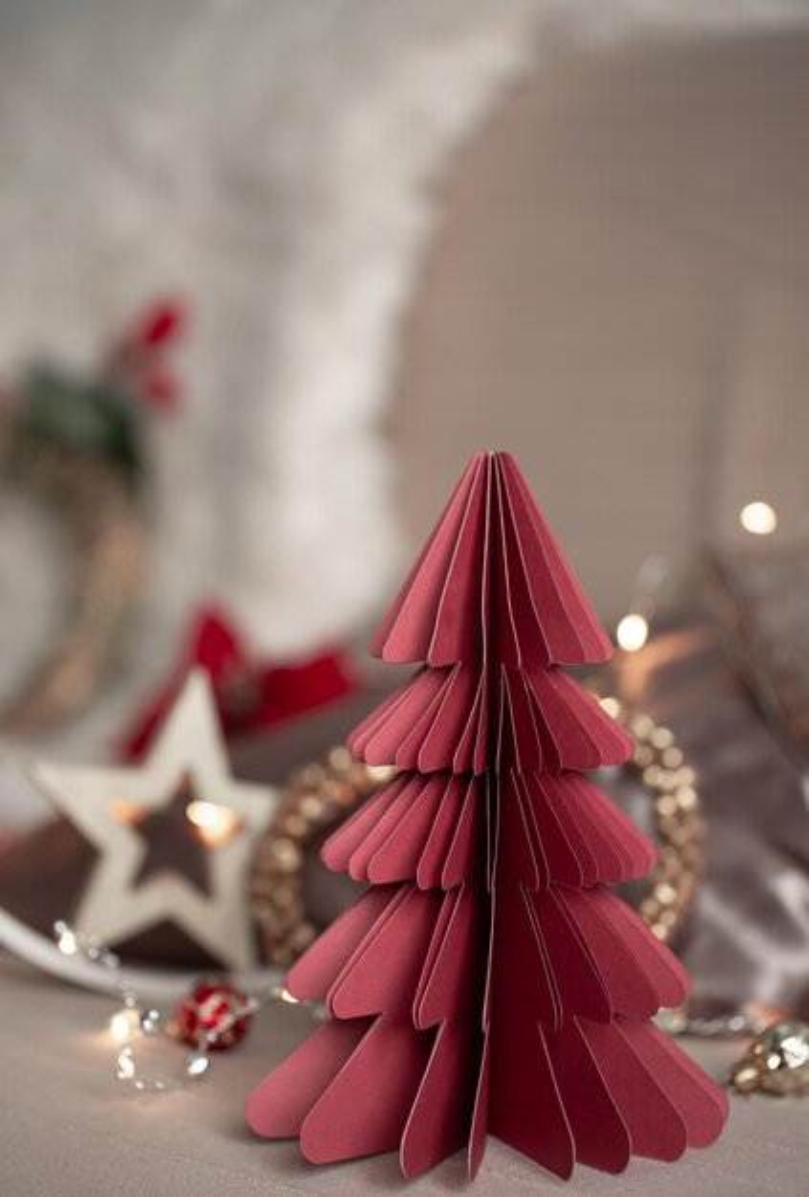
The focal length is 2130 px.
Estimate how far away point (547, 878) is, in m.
0.601
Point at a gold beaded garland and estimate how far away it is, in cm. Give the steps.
Pixel: (362, 781)
Endpoints: (255, 861), (699, 811)
Apparent span = √((699 - 255)² + (861 - 811)²) = 447 px
Physical span ≈ 15.5 cm
Depth = focal length × physical span / apparent span = 2130 × 15.5 / 447 = 73.9 cm
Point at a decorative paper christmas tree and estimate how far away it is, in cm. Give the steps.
Pixel: (488, 890)
Endpoints: (471, 1171), (488, 454)
Apparent span = √((488 - 471)² + (1171 - 454)²) = 717 px
Physical span ≈ 20.3 cm
Depth = focal length × physical span / apparent span = 2130 × 20.3 / 717 = 60.3 cm
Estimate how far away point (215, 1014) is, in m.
0.677
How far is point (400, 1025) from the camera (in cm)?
60.5
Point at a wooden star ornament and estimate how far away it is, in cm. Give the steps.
Pixel: (167, 834)
Endpoints: (190, 674), (213, 957)
Apparent span = √((213 - 190)² + (957 - 674)²) = 284 px
Physical span ≈ 10.0 cm
Depth = focal length × physical span / apparent span = 2130 × 10.0 / 284 = 75.0 cm
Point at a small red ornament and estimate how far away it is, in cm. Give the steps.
Pixel: (213, 1014)
Endpoints: (184, 1039), (240, 989)
Apparent span = √((240 - 184)² + (1039 - 989)²) = 75 px
Physical span ≈ 2.4 cm
Depth = focal length × physical span / apparent span = 2130 × 2.4 / 75 = 68.2 cm
